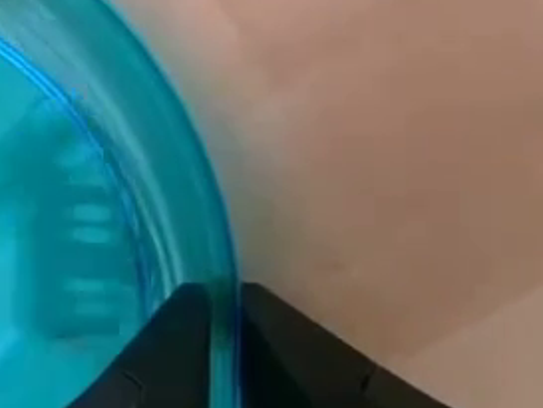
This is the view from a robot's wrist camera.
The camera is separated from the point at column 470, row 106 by 102 mm.
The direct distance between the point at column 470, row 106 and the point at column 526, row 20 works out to 14 mm.
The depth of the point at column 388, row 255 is 107 mm.
